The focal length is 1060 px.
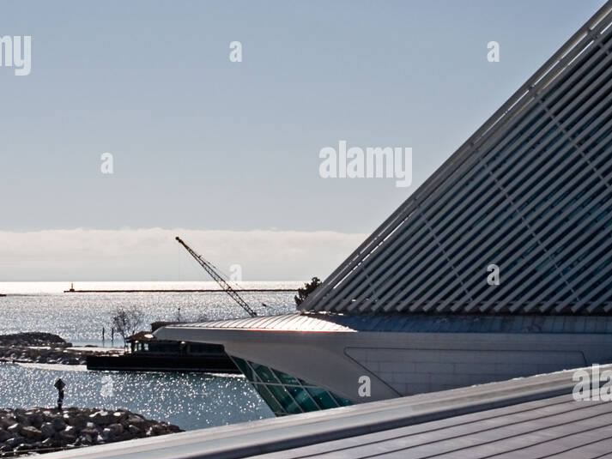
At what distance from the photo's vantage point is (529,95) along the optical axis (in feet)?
122

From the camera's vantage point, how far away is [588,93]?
35.9m

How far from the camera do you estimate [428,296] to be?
3720cm

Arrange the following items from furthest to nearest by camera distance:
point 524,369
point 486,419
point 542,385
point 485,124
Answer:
point 485,124, point 524,369, point 542,385, point 486,419

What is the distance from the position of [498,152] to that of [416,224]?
3.94m

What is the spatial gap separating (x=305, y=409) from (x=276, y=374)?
1759mm

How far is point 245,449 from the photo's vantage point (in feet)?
35.1

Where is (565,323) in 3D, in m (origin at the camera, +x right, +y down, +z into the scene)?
(8.08, 2.92, 32.77)

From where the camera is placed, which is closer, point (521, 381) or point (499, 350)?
point (521, 381)

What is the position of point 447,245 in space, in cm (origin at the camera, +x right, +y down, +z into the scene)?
(504, 58, 3761)

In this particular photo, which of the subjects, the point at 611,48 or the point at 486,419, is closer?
the point at 486,419

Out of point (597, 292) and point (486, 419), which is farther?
point (597, 292)

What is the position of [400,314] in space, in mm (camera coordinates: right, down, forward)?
(3337, 2998, 37422)

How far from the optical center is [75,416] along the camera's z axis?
5378 centimetres

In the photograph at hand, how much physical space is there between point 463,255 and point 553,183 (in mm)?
3985

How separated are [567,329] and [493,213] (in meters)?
6.22

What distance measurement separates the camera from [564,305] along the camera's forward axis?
3489 cm

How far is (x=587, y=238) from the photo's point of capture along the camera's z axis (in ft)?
116

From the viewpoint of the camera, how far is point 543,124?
1449 inches

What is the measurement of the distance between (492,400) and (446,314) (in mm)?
21783

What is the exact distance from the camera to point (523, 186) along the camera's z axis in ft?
120

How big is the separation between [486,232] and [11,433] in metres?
24.5

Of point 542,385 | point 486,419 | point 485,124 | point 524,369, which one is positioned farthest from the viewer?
point 485,124
